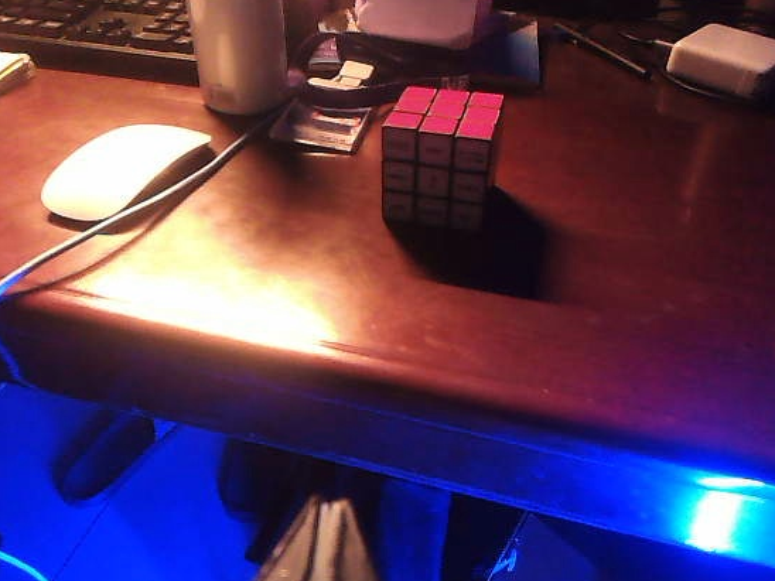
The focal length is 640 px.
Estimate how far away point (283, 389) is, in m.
0.271
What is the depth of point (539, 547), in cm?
69.3
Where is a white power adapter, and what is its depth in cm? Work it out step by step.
Pixel: (727, 60)
Opposite edges: (673, 44), (771, 71)
Apparent size = √((771 − 673)² + (71 − 44)²) = 102 px
Real size ≈ 7.5 cm
Depth = focal length × real size ÷ apparent size = 640 × 7.5 ÷ 102 = 47.1 cm
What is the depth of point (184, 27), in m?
0.542
